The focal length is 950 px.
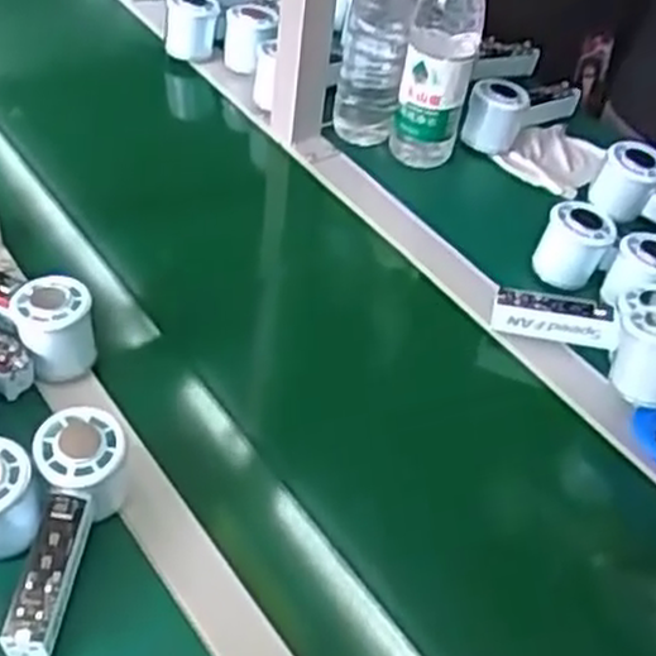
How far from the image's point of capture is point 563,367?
762 millimetres

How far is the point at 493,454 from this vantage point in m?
1.12

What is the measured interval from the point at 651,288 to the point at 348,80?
0.37 meters

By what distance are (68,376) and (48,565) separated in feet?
0.58

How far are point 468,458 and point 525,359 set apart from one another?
39.8cm

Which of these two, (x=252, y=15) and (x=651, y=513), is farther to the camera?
(x=252, y=15)

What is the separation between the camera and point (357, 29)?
0.90 metres

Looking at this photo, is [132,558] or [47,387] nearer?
[132,558]

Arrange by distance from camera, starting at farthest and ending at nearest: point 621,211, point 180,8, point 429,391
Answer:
point 429,391 → point 180,8 → point 621,211

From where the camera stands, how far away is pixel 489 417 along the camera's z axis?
1.10m

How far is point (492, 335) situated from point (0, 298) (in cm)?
38.9

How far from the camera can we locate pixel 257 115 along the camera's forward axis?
98.1 cm

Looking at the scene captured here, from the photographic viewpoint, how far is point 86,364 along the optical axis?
0.70 metres

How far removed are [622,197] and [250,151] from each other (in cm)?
40.6

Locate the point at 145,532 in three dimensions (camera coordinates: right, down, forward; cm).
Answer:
(-12.1, 13.6, 62.5)

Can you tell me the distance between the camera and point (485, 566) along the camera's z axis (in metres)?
1.19

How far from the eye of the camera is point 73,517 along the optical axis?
0.57 meters

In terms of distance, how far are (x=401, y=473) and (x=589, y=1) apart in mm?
695

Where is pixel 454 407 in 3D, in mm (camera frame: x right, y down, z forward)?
(149, 94, 1130)

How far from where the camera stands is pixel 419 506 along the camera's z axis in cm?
122.7

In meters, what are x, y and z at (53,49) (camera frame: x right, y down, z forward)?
(-0.330, -0.335, 1.126)

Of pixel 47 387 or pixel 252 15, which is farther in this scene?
pixel 252 15

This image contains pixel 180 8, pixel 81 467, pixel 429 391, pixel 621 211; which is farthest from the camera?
pixel 429 391
